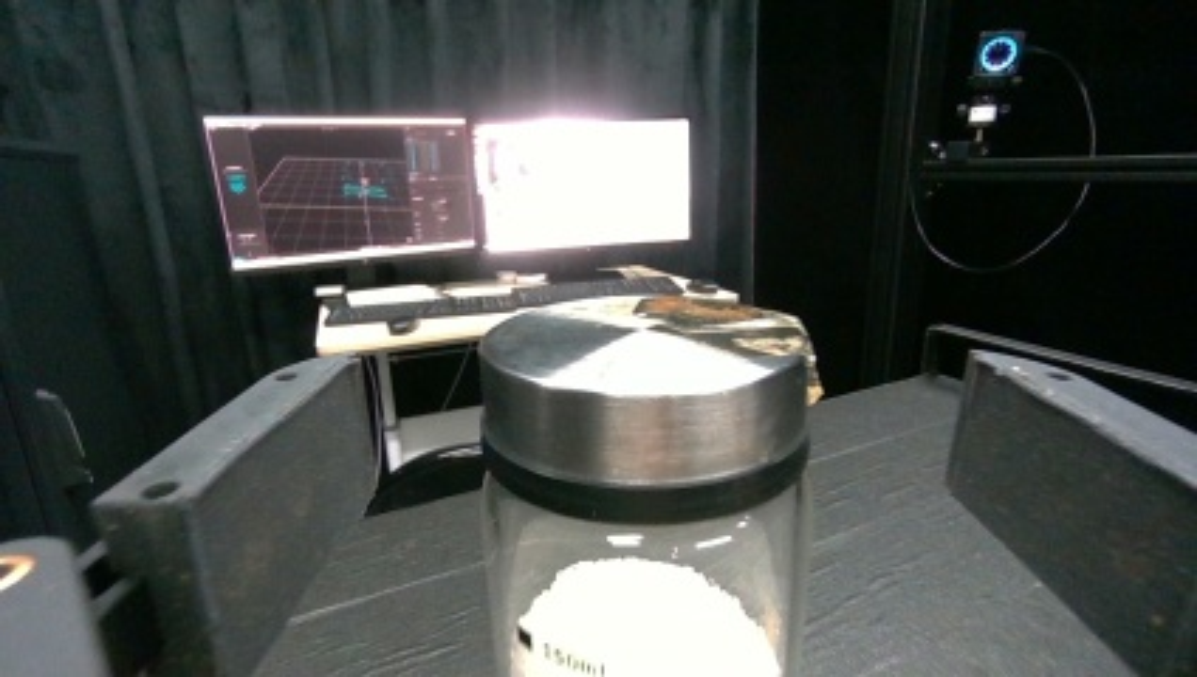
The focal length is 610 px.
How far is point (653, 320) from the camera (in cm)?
12.8
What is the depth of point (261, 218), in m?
1.583
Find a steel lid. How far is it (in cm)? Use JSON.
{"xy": [645, 387], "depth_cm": 9.8}
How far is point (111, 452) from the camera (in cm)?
147.7
